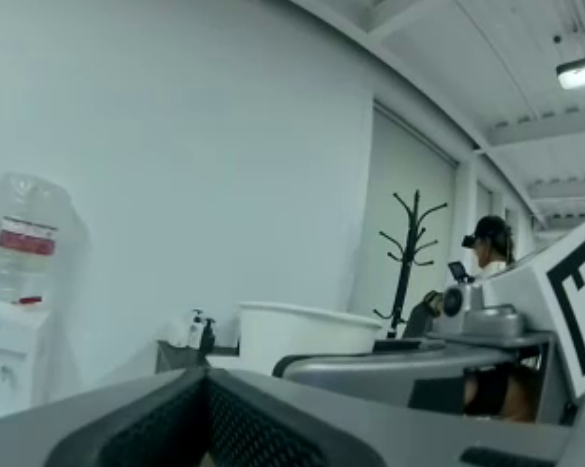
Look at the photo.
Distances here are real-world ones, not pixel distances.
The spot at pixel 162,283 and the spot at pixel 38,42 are one hundred twenty-five centimetres apart.
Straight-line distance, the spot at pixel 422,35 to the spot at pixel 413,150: ninety-three centimetres.
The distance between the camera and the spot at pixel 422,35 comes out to one hundred eighty-two centimetres.
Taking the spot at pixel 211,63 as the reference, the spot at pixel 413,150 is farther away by one hundred eighteen centimetres.
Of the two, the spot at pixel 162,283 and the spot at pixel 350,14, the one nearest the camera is the spot at pixel 162,283.
